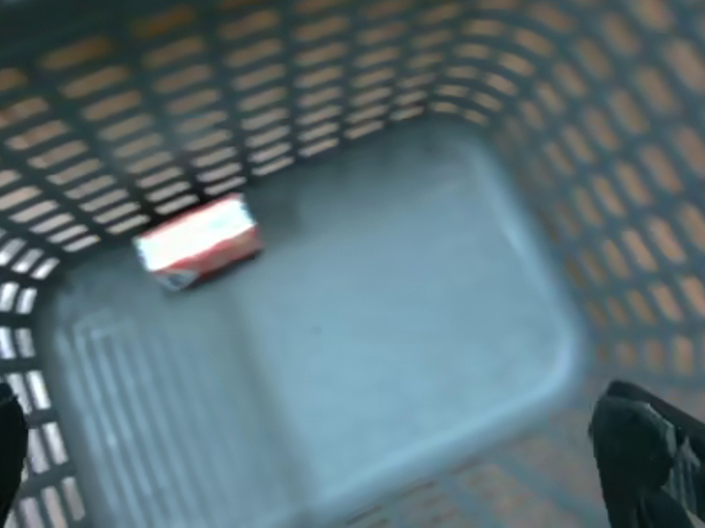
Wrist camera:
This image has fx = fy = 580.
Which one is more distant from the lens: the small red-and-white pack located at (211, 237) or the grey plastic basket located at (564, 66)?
The small red-and-white pack

